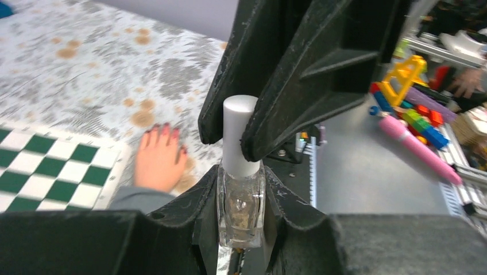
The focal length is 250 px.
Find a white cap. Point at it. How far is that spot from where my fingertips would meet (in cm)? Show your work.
Where the fingertips would meet: pixel (241, 171), depth ≈ 14.9 cm
White cap: pixel (238, 123), depth ≈ 9.2 cm
Forward = object depth - fingertip depth = 9.2 - 14.9 = -5.7 cm
Right of the fingertips ≈ 0.0 cm
Down from the fingertips ≈ -2.5 cm
Distance = √(forward² + right² + down²) = √((-5.7)² + 0.0² + (-2.5)²) = 6.2 cm
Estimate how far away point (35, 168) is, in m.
0.405
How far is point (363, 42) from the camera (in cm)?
11.2
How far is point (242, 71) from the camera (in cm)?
9.8
